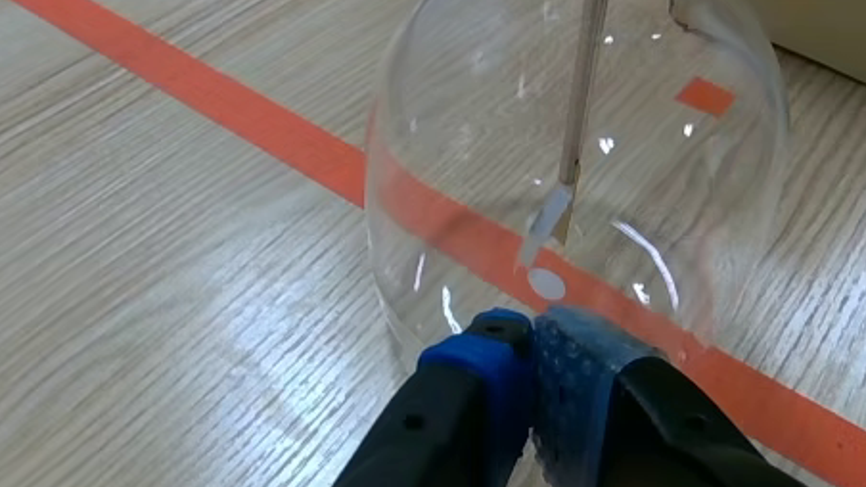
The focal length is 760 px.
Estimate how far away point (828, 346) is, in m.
0.210
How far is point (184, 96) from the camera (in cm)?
26.1
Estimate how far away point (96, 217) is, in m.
0.225
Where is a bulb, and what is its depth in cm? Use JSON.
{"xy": [495, 123], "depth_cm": 14.0}
